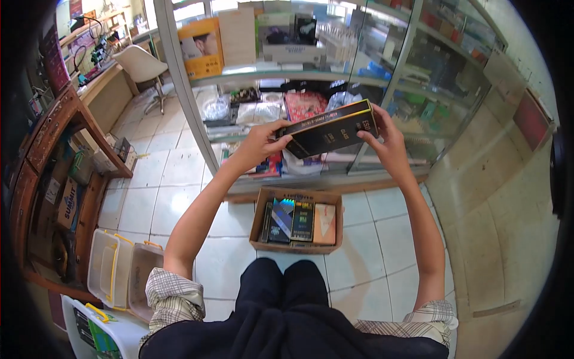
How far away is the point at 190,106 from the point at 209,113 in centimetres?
15.9

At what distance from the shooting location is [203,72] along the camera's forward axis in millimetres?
389

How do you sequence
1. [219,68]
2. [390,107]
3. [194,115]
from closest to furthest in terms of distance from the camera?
[219,68], [194,115], [390,107]

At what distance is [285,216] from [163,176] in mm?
828

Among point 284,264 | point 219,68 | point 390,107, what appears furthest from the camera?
point 284,264

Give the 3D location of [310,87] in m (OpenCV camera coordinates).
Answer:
(0.108, -0.362, 0.715)

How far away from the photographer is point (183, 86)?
1.193ft

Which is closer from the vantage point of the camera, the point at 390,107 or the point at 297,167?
the point at 390,107

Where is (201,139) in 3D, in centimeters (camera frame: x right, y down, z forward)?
(-25.9, -10.2, 52.1)

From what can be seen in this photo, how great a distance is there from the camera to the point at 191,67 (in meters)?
0.37

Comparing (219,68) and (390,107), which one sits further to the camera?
(390,107)

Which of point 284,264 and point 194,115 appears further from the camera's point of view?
point 284,264

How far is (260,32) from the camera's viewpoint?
42.6cm

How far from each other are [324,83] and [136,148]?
156.7cm

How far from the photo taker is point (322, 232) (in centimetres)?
74.1

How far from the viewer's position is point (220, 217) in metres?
0.88

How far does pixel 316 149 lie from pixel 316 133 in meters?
0.05

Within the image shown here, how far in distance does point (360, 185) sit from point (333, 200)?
22.7 centimetres

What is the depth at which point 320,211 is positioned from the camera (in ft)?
2.62

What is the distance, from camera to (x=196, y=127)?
18.99 inches

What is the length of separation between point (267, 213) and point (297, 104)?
18.80 inches

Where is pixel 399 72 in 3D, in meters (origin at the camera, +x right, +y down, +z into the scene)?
(0.333, -0.290, 0.396)

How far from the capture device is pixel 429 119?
2.221ft
